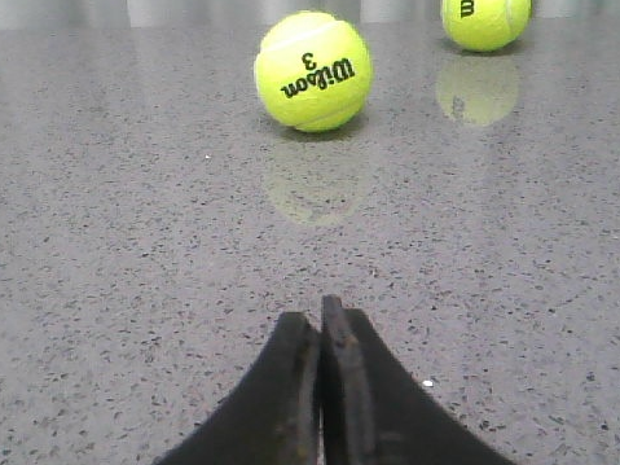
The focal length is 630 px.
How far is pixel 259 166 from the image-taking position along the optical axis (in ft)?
1.113

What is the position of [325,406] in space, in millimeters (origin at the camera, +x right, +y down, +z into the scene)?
(3, 30, 112)

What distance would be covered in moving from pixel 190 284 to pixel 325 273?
2.07 inches

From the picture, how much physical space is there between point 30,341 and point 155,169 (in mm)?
138

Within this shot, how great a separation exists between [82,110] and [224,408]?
0.382 meters

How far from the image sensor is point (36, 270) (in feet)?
0.860

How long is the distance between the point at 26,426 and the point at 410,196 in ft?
0.619

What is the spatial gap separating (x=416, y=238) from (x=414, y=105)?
6.51 inches

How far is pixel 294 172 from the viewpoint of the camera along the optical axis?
1.087 ft

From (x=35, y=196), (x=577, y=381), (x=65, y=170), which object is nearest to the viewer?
(x=577, y=381)

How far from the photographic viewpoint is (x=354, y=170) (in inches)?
13.00

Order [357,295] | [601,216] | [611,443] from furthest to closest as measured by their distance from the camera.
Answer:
[601,216], [357,295], [611,443]

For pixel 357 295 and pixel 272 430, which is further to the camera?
pixel 357 295

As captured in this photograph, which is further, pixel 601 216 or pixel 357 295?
pixel 601 216

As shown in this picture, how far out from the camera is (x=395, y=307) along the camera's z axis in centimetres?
23.1

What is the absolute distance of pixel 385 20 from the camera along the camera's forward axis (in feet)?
2.057

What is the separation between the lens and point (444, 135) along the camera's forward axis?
1.201ft

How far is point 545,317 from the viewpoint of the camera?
222mm

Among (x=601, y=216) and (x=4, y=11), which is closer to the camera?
(x=601, y=216)

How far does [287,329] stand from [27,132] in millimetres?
337

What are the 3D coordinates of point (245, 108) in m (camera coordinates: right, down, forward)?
(-0.043, -0.083, 0.419)

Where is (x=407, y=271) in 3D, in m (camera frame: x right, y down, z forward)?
(0.038, 0.015, 0.250)

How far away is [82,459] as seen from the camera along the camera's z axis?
180 mm
